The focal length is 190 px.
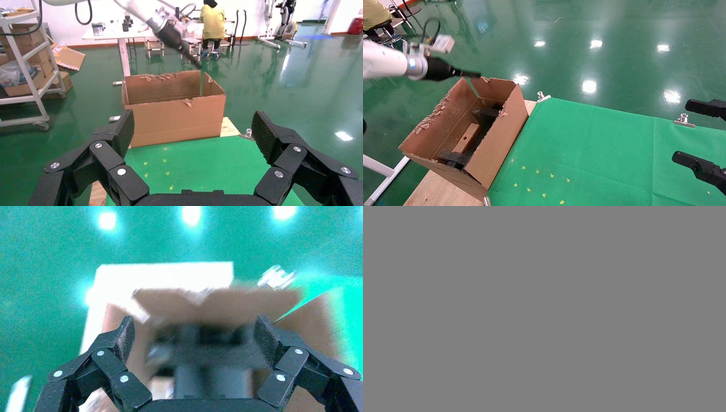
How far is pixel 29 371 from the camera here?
1.428 ft

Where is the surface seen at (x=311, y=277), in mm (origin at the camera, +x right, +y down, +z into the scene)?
(295, -76, 422)

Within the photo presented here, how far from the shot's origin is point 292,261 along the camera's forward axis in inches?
17.12

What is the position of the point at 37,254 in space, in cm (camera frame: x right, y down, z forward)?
(-39.7, -15.6, 50.6)

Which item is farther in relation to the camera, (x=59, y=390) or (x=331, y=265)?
(x=331, y=265)

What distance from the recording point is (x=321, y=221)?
0.450 meters

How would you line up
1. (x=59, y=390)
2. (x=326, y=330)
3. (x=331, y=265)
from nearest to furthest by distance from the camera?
(x=59, y=390) < (x=326, y=330) < (x=331, y=265)

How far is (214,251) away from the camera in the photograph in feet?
1.504

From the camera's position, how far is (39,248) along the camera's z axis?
51.1cm

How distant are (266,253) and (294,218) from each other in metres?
0.120

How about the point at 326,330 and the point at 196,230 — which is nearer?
the point at 326,330

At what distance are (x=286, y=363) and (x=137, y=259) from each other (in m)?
0.444

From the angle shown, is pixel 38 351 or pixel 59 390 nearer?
pixel 59 390

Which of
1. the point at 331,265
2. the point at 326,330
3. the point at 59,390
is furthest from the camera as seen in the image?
the point at 331,265

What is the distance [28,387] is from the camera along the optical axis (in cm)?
42.7

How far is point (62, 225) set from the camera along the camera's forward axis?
0.519 m

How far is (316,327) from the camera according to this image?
246 millimetres

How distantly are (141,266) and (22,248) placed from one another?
1.160ft

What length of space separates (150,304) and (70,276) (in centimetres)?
28.5

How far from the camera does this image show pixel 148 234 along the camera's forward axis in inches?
19.17

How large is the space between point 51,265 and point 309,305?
1.943 ft

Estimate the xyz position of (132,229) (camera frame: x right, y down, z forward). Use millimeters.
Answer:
(-131, -217, 494)

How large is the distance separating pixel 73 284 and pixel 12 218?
30.1cm
